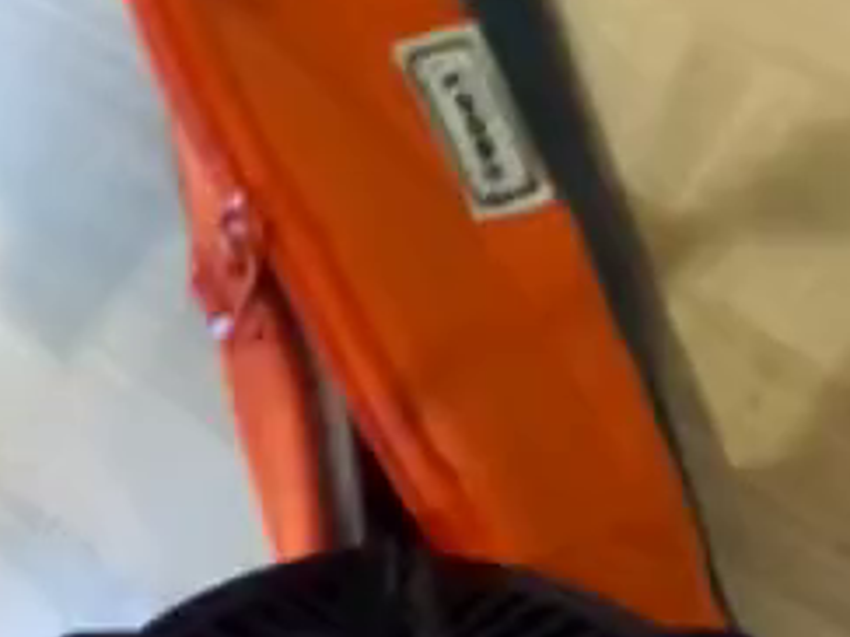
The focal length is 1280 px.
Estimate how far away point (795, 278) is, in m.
0.269
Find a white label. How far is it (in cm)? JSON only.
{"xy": [449, 61], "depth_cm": 23.4}
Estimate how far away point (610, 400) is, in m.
0.239
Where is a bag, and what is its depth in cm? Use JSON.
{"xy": [411, 232], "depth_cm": 22.0}
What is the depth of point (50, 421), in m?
0.334
